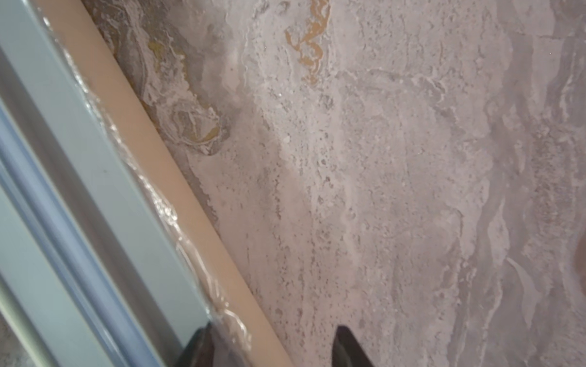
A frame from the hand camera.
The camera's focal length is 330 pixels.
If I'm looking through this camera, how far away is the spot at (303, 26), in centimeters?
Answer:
15.5
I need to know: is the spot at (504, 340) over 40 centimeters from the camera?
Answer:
no
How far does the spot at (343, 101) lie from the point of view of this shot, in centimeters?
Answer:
16.2
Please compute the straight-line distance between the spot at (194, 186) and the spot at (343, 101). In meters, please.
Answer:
0.082
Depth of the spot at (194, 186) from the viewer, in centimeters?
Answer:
15.2
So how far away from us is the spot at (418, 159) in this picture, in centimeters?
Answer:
17.3
